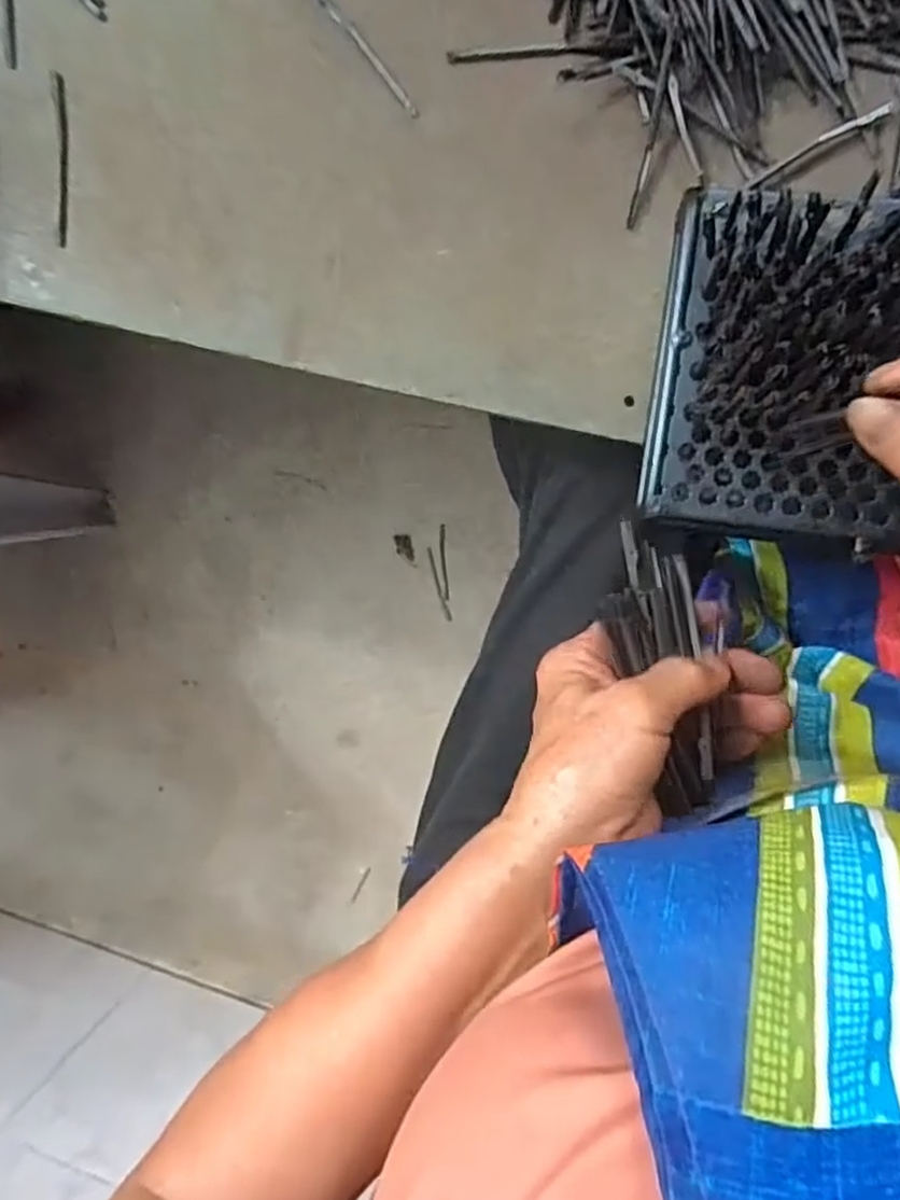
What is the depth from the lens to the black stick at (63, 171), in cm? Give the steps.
Opposite edges: (59, 73), (65, 248)
Physical size parallel to the image plane ≈ 10.4 cm
Size in pixels = sqrt((65 - 59)^2 + (248 - 73)^2) = 175 px
Focal length ≈ 750 px
Distance = focal length * physical size / size in pixels = 750 * 10.4 / 175 = 44.6 cm
